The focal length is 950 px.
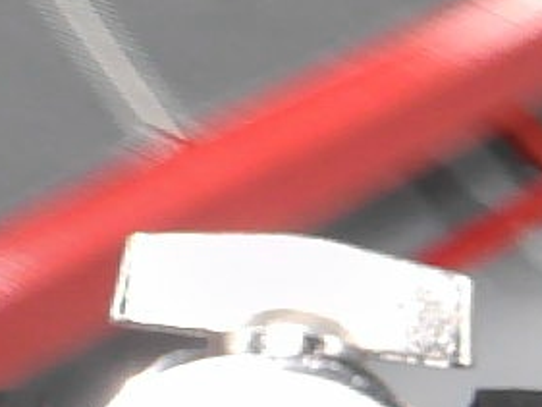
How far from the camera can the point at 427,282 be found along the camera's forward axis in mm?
123

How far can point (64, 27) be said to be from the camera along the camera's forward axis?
0.586 metres

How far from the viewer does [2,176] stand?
52.2 cm

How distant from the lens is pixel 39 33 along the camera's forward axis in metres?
0.583

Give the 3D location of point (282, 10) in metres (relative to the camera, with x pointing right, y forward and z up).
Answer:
(0.007, 0.600, 0.122)

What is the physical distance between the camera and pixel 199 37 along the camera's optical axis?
1.920 ft

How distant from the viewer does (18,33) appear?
22.92 inches

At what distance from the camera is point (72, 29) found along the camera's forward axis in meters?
0.585

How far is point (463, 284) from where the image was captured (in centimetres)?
12.6

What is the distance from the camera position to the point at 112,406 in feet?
0.307

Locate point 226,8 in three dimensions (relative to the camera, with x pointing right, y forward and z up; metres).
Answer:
(-0.028, 0.600, 0.123)

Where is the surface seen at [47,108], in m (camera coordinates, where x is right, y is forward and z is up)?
(-0.129, 0.550, 0.055)

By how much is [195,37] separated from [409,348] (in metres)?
0.485
